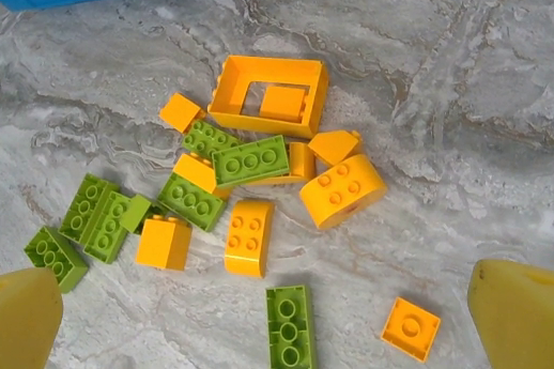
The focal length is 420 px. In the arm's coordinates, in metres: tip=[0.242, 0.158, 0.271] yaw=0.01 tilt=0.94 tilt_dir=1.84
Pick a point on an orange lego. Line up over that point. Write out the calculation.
Orange lego: at (412, 327)
Going straight down, the gripper lands at: (382, 312)
Error right in the image: about 0.020 m
Error up in the image: about -0.010 m
Image right, in the arm's axes = (cos(yaw), sin(yaw)) = (cos(0.01), sin(0.01)) = (1.000, 0.010)
Image up, in the arm's axes = (-sin(yaw), cos(yaw)) = (-0.010, 1.000)
Move = error right * image right + error up * image up = 0.020 * (1.000, 0.010) + (-0.010) * (-0.010, 1.000) = (0.020, -0.010) m
Target = tip + move = (0.242, 0.158) + (0.020, -0.010) = (0.262, 0.148) m
Distance to move = sqrt(0.020^2 + (-0.010)^2) = 0.022 m
Lined up already (within 0.02 m)? 0.022 >= 0.02, so no
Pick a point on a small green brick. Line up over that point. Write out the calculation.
Small green brick: at (260, 159)
Going straight down, the gripper lands at: (382, 312)
Error right in the image: about -0.080 m
Error up in the image: about 0.119 m
Image right, in the arm's axes = (cos(yaw), sin(yaw)) = (cos(0.01), sin(0.01)) = (1.000, 0.010)
Image up, in the arm's axes = (-sin(yaw), cos(yaw)) = (-0.010, 1.000)
Move = error right * image right + error up * image up = -0.080 * (1.000, 0.010) + 0.119 * (-0.010, 1.000) = (-0.081, 0.118) m
Target = tip + move = (0.242, 0.158) + (-0.081, 0.118) = (0.161, 0.276) m
Distance to move = sqrt((-0.081)^2 + 0.118^2) = 0.143 m
Lined up already (within 0.02 m)? 0.143 >= 0.02, so no
